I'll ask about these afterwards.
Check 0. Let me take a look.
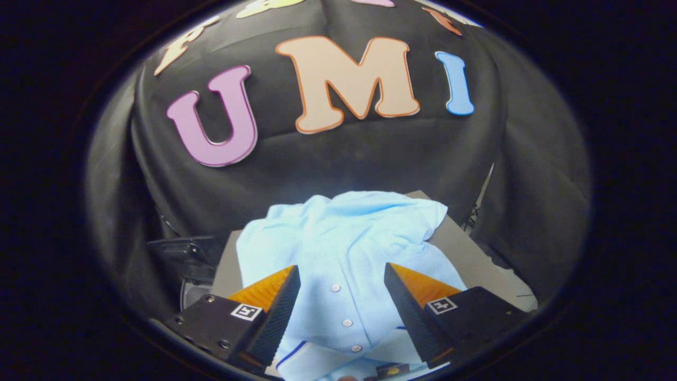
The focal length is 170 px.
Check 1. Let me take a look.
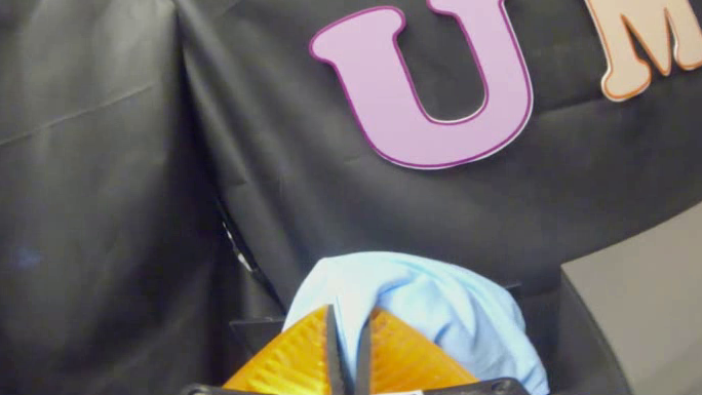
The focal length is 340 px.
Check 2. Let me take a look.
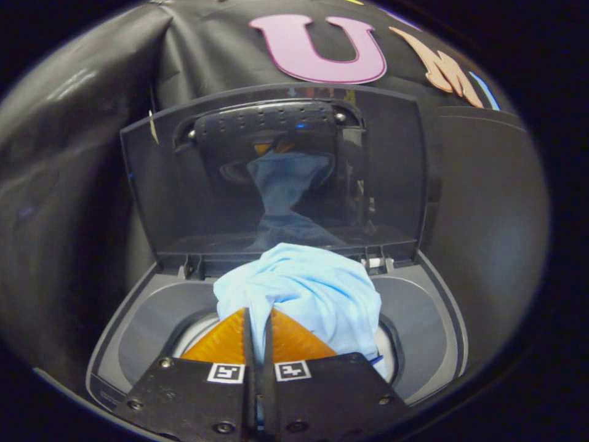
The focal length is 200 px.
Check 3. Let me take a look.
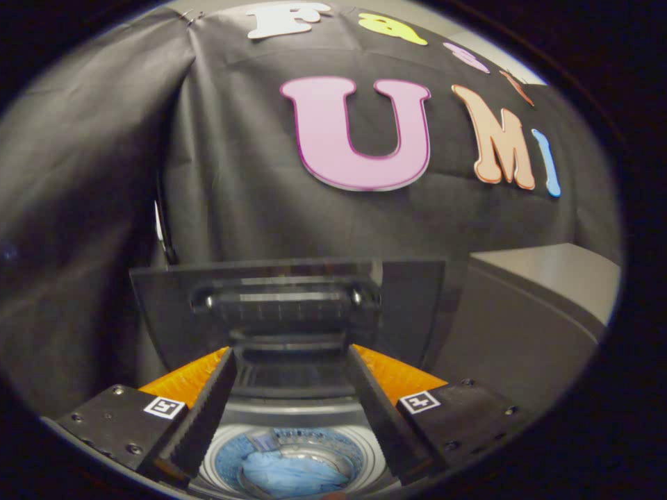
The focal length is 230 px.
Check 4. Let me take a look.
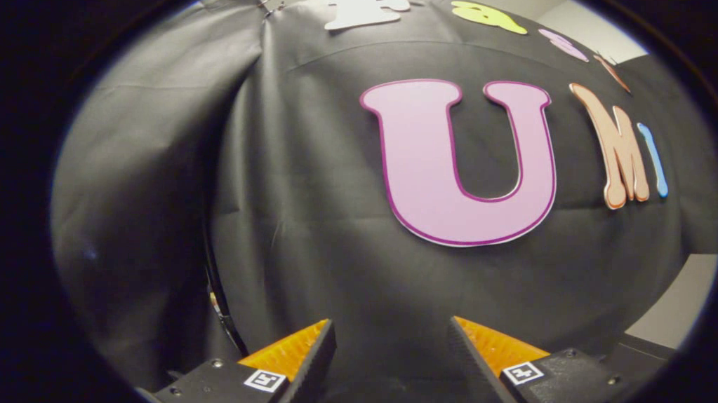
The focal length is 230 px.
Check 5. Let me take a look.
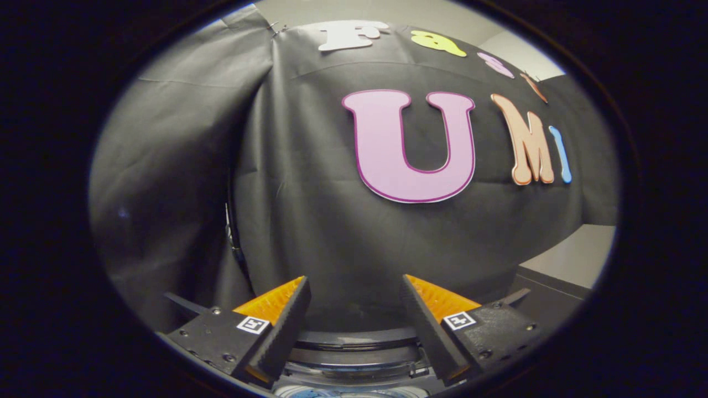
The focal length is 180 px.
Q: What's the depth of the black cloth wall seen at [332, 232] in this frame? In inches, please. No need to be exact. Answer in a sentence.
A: It's roughly 15 inches from the lens.
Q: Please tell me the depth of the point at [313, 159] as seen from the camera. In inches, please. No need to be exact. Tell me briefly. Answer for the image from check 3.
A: Around 16 inches.
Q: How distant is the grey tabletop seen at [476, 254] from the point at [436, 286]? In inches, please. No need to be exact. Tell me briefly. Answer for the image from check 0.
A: Roughly 5 inches.
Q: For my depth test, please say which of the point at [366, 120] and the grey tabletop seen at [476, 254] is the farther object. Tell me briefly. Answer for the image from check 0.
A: Farther: the point at [366, 120]
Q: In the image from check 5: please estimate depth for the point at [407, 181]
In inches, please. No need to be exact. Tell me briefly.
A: 14 inches, roughly.
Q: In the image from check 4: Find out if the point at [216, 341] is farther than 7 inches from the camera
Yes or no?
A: yes
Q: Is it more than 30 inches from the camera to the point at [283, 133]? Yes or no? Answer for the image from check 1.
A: no
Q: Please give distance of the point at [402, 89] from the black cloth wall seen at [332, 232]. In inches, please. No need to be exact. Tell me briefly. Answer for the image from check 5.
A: Around 16 inches, point to point.
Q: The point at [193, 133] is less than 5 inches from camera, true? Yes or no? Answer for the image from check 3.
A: no
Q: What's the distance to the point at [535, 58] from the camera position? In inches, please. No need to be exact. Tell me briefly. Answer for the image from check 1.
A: Somewhere near 15 inches.
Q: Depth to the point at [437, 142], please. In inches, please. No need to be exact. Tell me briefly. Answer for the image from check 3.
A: About 15 inches.
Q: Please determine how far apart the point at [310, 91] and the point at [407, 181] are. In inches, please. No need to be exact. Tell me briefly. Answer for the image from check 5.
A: Around 14 inches, point to point.
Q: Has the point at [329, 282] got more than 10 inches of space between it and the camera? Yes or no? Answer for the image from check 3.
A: no
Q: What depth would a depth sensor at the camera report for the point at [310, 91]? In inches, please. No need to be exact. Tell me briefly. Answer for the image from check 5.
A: Somewhere near 14 inches.
